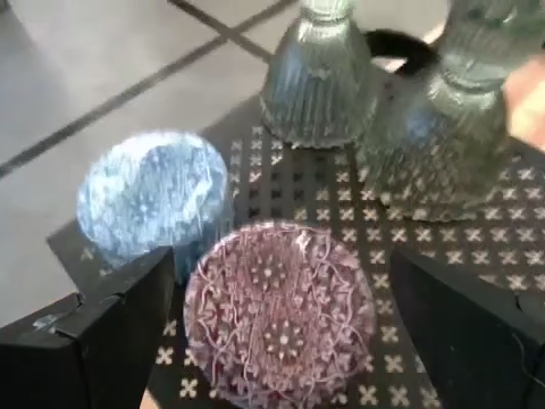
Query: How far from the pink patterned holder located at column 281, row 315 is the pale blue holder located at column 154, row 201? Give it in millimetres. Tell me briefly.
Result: Somewhere around 61 millimetres.
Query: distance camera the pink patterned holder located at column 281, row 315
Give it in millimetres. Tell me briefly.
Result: Roughly 109 millimetres from the viewpoint.
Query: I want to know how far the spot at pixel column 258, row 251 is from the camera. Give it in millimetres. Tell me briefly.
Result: Somewhere near 120 millimetres.
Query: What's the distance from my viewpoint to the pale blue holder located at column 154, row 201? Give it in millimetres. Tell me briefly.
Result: 132 millimetres or so.
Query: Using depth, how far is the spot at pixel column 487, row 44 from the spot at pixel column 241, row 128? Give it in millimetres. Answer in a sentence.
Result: My estimate is 117 millimetres.
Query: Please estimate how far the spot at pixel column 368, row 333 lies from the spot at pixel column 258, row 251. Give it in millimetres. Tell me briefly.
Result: Close to 41 millimetres.
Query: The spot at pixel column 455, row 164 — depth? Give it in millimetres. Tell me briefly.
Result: Somewhere near 154 millimetres.
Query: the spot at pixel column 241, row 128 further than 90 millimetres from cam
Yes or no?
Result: Yes
